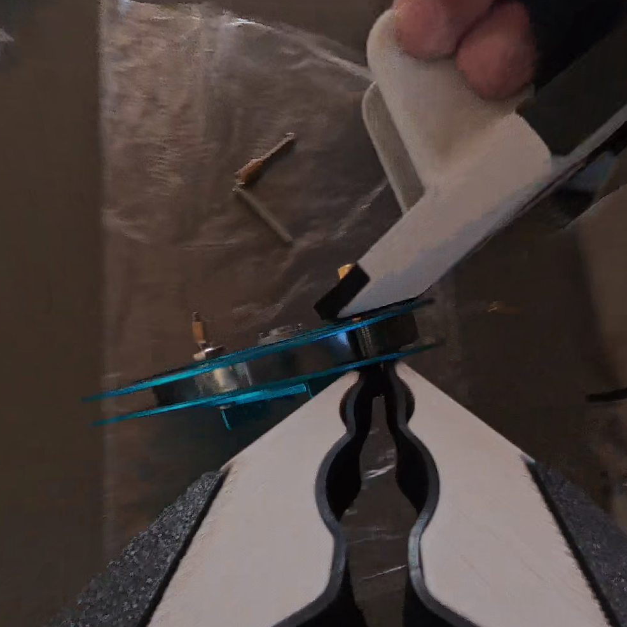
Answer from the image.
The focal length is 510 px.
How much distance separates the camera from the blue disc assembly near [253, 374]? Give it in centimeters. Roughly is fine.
It's roughly 14 cm from the lens.
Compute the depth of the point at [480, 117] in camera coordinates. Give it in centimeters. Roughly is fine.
Looks like 13 cm.
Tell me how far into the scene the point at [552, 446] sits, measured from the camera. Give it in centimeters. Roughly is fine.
It's 26 cm away.
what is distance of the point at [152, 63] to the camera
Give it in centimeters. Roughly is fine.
Its depth is about 30 cm.
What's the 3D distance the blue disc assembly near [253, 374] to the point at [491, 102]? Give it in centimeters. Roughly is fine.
Just about 9 cm.
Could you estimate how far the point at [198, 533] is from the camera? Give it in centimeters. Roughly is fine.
Approximately 8 cm.
